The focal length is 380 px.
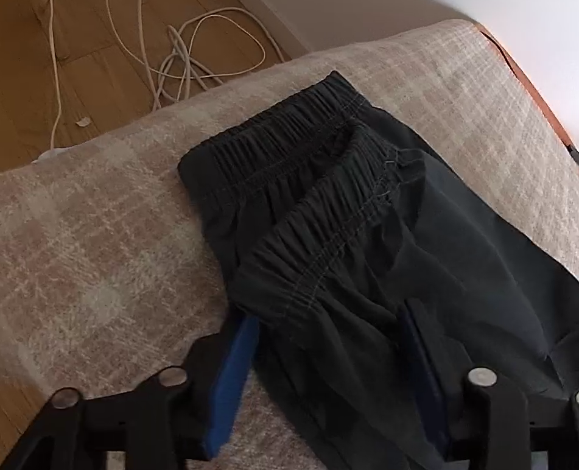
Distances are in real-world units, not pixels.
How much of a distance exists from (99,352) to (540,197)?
1.167ft

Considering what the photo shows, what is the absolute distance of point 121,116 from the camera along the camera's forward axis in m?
0.52

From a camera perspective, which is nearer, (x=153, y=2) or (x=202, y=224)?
(x=202, y=224)

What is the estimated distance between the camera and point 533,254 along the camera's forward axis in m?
0.20

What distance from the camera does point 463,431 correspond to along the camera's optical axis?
0.209 ft

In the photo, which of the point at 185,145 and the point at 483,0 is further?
the point at 483,0

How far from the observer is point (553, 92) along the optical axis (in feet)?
1.50

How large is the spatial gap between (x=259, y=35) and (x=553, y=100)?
60.9 centimetres

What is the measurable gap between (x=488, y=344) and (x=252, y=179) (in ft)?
0.42

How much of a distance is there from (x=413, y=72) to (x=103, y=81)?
498 millimetres

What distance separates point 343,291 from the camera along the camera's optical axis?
130mm

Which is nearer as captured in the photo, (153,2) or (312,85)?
(312,85)

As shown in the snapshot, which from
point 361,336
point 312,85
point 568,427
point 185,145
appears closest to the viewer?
point 568,427

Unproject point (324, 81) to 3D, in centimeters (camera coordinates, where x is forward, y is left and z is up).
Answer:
(18.9, -1.8, 8.3)

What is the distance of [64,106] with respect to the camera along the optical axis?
477 millimetres

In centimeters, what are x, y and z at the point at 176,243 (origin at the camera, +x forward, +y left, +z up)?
(13.5, 4.2, -0.3)

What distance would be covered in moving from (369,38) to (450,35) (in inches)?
12.70

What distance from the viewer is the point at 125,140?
14.6 centimetres

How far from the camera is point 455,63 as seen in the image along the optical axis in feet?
1.02

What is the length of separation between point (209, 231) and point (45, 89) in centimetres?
53.9

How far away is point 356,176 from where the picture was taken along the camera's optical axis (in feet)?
0.49

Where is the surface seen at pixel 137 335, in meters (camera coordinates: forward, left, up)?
(0.117, 0.052, -0.035)

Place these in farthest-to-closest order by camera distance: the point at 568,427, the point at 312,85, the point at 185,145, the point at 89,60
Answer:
the point at 89,60, the point at 312,85, the point at 185,145, the point at 568,427
